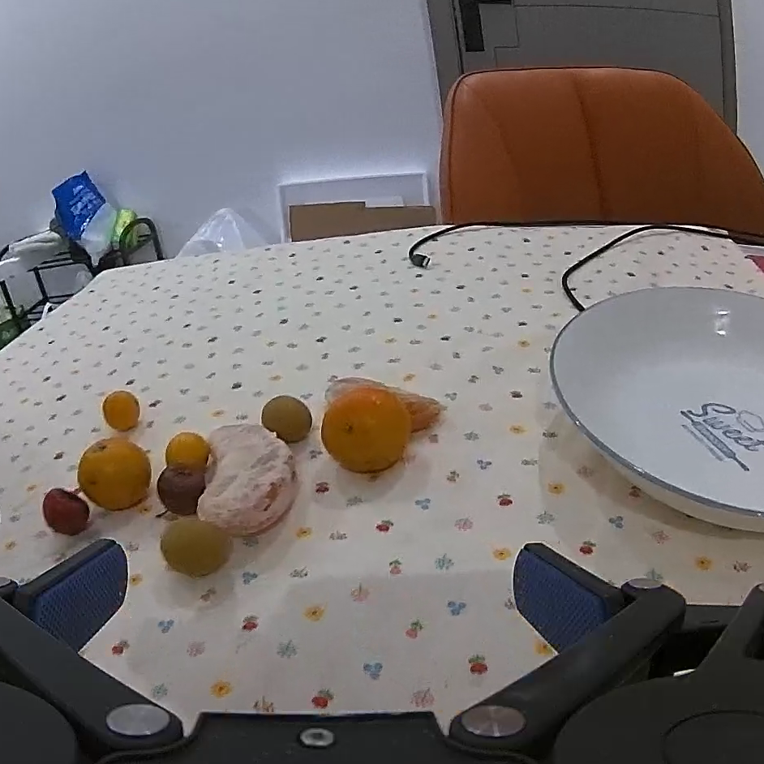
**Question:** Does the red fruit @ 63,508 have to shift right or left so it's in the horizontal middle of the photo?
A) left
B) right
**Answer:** B

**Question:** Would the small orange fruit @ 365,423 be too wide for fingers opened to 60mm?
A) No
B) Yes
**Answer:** A

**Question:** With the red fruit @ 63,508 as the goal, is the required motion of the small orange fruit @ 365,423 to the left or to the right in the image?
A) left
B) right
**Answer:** A

